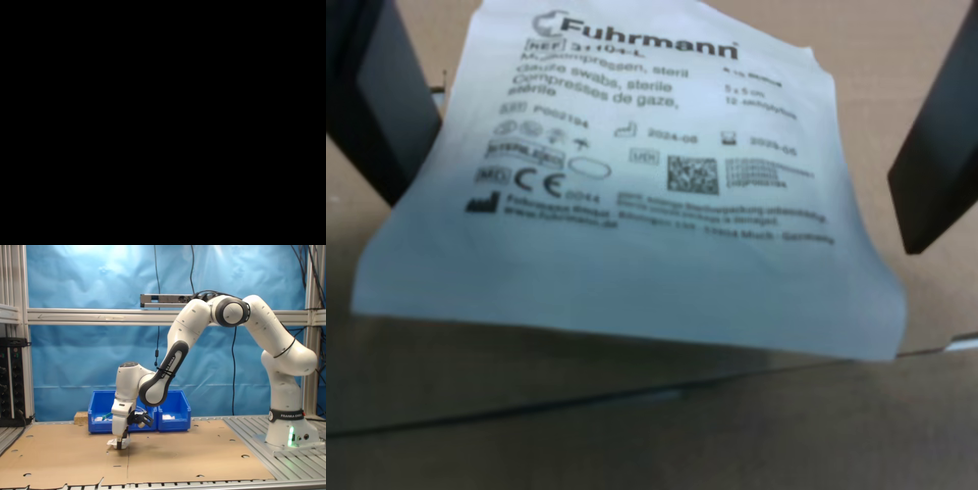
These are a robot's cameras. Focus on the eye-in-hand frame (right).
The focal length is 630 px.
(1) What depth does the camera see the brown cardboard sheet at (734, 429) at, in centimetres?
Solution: 10.5
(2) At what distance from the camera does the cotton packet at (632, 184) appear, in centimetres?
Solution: 10.1
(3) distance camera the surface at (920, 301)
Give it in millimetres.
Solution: 130
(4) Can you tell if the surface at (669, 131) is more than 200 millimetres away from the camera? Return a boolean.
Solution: False
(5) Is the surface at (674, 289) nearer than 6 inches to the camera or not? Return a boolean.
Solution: True
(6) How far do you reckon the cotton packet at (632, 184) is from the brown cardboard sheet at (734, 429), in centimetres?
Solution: 4.4
